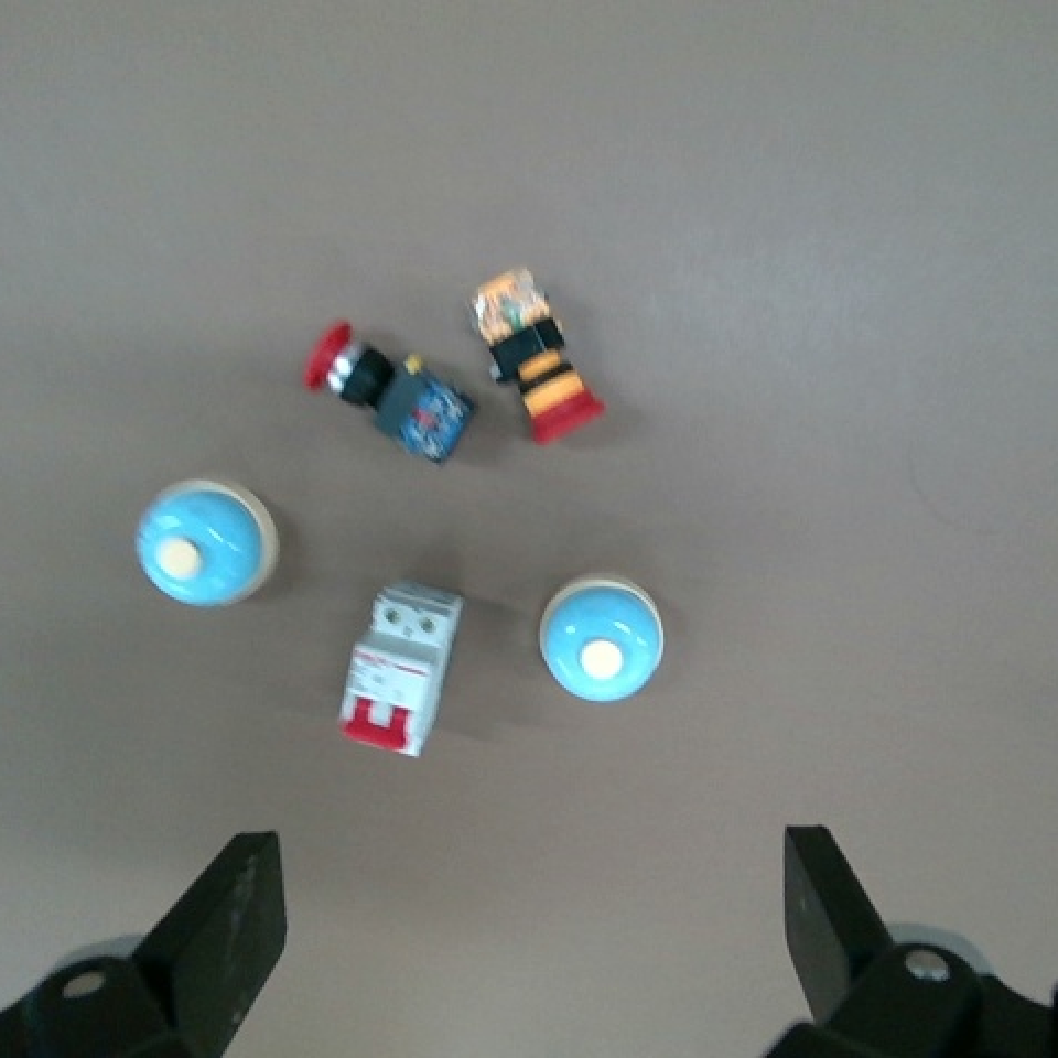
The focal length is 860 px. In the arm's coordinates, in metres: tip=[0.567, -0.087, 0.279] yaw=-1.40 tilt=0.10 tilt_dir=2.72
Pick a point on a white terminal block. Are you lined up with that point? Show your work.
White terminal block: pixel (400, 660)
Where the gripper would land: (594, 537)
Offset right in the image ≈ -0.088 m
Offset up in the image ≈ -0.045 m
Image right, in the arm's axes = (cos(yaw), sin(yaw)) = (cos(-1.40), sin(-1.40)) = (0.170, -0.985)
Image up, in the arm's axes = (-sin(yaw), cos(yaw)) = (0.985, 0.170)
Move = offset right · image right + offset up · image up = -0.088 · (0.170, -0.985) + (-0.045) · (0.985, 0.170) = (-0.059, 0.079) m
Goal = tip + move = (0.567, -0.087) + (-0.059, 0.079) = (0.508, -0.008) m
Length of the move = √((-0.059)² + 0.079²) = 0.099 m
Lined up (within 0.02 m)? 0.099 ≥ 0.02, so no
